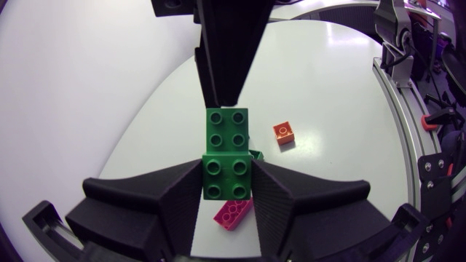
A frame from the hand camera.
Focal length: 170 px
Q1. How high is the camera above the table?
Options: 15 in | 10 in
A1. 10 in

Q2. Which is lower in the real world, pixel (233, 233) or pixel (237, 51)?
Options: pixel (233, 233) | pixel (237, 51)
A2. pixel (233, 233)

